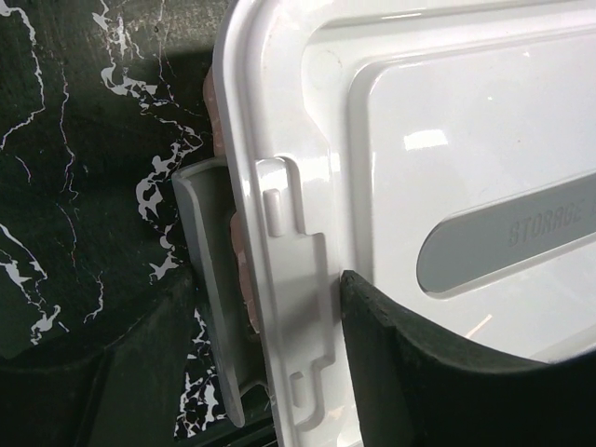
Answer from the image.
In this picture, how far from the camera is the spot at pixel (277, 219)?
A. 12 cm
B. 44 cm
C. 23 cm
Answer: A
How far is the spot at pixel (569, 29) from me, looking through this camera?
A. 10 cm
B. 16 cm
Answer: B
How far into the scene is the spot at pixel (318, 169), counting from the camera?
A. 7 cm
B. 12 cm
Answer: B
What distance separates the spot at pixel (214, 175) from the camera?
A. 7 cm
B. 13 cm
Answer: B
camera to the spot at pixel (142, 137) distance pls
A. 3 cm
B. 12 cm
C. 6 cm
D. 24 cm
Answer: D
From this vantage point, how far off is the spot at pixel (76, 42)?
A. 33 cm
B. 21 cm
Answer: B
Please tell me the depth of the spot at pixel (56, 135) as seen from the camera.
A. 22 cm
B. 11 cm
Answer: A
